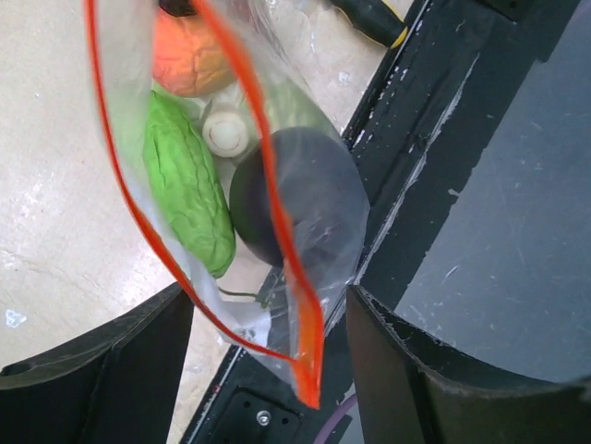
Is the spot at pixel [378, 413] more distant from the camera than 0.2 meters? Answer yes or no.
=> no
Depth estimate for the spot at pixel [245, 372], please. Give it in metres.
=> ~0.372 meters
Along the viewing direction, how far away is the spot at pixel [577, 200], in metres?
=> ~0.394 meters
